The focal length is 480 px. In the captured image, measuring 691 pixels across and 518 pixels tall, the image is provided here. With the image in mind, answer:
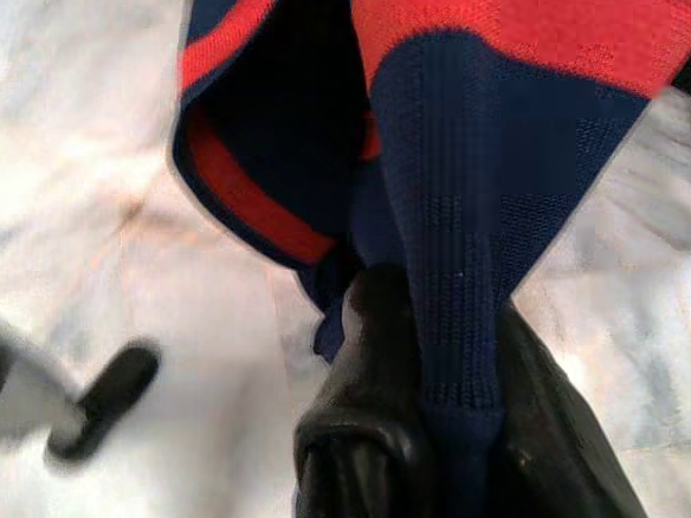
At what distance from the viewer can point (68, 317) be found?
28.40 inches

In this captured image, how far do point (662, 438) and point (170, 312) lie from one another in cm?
76.9

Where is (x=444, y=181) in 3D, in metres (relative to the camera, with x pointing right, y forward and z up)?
(0.013, 0.060, 0.010)

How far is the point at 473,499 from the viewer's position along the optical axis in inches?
2.30

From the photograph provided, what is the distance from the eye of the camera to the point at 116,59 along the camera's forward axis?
2.916ft

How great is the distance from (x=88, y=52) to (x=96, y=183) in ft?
0.947

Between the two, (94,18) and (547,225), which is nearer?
(547,225)

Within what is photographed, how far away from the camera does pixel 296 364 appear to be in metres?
0.723

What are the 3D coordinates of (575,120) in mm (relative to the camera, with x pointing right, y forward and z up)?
(35, 71, 21)

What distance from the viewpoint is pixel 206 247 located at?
769 millimetres

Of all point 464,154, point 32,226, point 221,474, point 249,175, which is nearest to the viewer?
point 464,154

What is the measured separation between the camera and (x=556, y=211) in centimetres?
7.1

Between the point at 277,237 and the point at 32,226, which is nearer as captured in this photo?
the point at 277,237

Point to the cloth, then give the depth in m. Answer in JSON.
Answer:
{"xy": [467, 263], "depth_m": 0.059}

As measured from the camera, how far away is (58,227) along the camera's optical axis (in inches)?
30.33

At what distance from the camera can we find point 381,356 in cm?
6.3

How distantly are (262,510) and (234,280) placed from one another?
0.327 m

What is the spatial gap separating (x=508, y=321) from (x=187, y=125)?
0.097 metres
